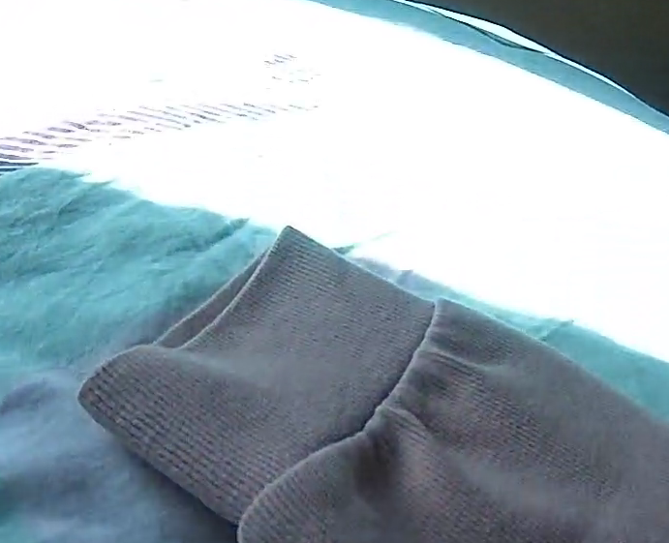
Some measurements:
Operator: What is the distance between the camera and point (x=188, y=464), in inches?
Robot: about 5.7 in
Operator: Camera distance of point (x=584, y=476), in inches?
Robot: about 6.4 in
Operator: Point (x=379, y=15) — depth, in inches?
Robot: about 17.9 in
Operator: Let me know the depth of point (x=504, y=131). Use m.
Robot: about 0.360 m
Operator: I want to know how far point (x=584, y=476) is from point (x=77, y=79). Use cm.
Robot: about 25.3 cm
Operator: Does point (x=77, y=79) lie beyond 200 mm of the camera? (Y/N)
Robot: Y
